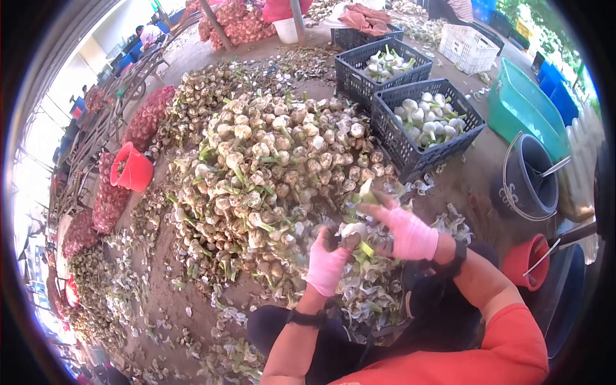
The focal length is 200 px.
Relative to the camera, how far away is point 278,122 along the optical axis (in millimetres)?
686

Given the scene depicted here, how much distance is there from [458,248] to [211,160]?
0.813 m

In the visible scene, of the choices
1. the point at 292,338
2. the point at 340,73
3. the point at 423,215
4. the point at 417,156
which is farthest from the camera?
the point at 340,73

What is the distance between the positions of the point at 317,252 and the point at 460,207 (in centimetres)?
72.1

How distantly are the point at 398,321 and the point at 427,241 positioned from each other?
20.04 inches

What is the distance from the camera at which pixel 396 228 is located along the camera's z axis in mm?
296

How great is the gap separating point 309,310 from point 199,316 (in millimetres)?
749

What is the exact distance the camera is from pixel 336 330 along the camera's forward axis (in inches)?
19.14

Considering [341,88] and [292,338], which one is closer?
[292,338]

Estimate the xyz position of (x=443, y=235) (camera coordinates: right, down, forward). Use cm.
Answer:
(22.5, 7.7, 26.9)

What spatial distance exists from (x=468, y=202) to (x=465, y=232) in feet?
0.494

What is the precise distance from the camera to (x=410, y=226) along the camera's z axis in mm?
288

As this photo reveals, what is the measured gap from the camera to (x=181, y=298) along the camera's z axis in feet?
2.287

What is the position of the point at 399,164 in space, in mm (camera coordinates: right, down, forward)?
(350, -100, 706)

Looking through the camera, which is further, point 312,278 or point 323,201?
point 323,201

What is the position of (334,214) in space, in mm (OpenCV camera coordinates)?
(95, 94, 748)

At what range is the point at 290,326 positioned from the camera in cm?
26.8

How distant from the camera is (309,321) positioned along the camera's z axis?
10.40 inches

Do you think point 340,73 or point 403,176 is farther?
point 340,73

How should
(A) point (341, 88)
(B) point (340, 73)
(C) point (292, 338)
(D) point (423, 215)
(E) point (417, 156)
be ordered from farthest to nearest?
1. (A) point (341, 88)
2. (B) point (340, 73)
3. (D) point (423, 215)
4. (E) point (417, 156)
5. (C) point (292, 338)

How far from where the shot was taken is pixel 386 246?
0.308m

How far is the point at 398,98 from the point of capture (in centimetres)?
68.4

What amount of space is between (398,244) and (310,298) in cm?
16.8
